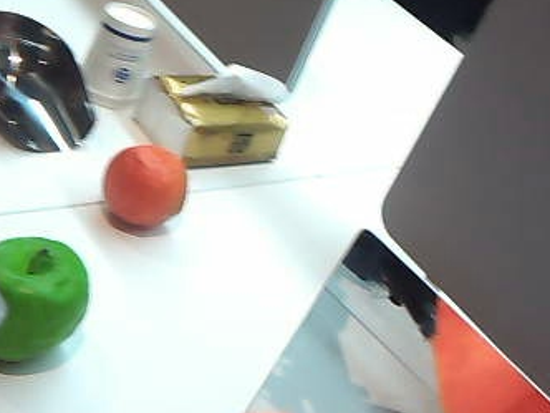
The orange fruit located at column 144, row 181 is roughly 7.0 centimetres across.
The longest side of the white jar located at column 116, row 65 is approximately 11.2 centimetres.
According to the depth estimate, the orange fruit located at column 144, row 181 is 64.8 centimetres from the camera.
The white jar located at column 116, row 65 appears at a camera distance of 81.2 centimetres.
